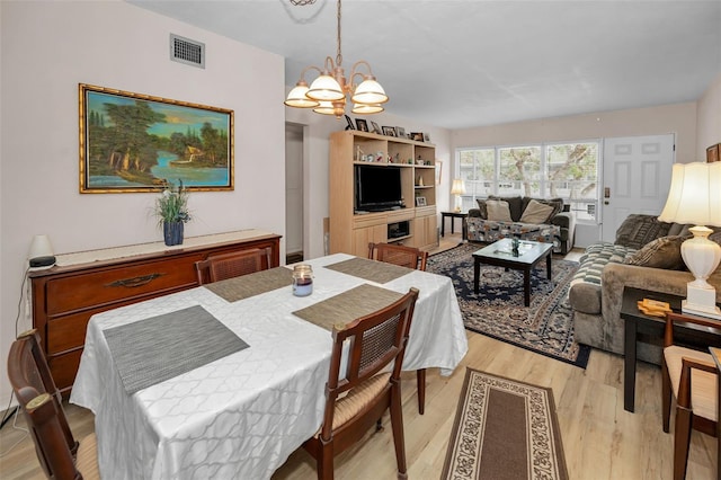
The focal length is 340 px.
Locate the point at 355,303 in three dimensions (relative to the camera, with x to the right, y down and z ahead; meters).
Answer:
(-0.02, 0.30, 1.61)

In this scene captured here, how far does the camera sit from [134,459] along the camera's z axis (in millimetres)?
907

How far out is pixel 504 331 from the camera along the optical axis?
2.96 metres

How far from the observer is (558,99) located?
5.18 meters

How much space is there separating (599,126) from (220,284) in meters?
7.13

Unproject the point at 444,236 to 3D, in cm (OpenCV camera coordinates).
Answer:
(198, -9, 800)

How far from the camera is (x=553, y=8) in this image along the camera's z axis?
2492 millimetres

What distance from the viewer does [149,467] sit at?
0.83m

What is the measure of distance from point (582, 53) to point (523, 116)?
3.34m

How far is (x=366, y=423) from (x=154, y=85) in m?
2.73

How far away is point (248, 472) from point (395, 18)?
2.95 m

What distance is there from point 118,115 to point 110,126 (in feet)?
0.33

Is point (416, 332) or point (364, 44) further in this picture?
point (364, 44)

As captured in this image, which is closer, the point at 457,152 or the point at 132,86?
the point at 132,86

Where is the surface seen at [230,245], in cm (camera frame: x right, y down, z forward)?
(-101, 4, 264)

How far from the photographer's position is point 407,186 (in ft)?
19.3

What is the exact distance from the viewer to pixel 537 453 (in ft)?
5.36

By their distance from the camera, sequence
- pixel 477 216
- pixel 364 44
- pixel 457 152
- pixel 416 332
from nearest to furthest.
pixel 416 332
pixel 364 44
pixel 477 216
pixel 457 152

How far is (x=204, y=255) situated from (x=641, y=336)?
2.81 m

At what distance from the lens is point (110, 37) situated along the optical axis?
232cm

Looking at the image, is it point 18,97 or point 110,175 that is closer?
point 18,97

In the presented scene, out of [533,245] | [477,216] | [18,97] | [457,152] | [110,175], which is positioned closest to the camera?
[18,97]

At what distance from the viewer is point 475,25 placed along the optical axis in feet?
9.01
